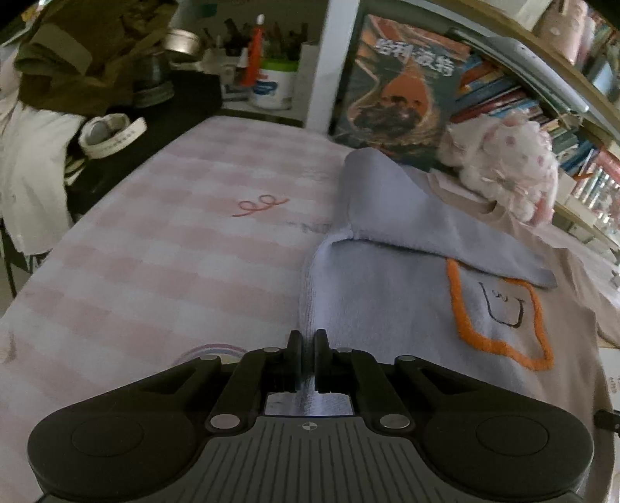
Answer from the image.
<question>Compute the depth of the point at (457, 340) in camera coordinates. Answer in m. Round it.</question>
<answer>0.20</answer>
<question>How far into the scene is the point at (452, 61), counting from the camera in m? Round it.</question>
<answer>0.32</answer>
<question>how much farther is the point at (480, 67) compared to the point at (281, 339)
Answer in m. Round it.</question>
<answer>0.19</answer>
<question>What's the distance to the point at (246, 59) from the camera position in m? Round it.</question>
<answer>0.50</answer>
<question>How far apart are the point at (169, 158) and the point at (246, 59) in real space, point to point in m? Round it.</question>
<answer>0.37</answer>
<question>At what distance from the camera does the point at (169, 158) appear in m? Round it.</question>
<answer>0.32</answer>
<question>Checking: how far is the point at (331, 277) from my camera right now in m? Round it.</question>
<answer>0.21</answer>
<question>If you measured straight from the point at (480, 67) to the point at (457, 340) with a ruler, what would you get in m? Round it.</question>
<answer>0.52</answer>
